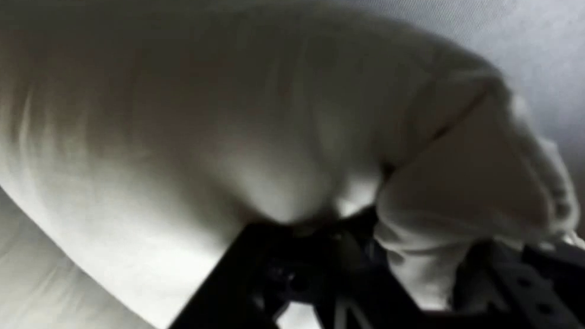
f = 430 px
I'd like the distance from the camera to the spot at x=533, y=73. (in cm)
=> Roughly 28.0cm from the viewpoint.
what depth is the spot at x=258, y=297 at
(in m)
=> 0.099m or so.
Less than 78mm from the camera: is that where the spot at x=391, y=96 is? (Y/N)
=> N
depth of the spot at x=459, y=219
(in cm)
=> 11.1cm from the camera.
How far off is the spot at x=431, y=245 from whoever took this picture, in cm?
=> Looks like 11.5cm.
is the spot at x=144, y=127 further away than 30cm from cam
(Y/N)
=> N
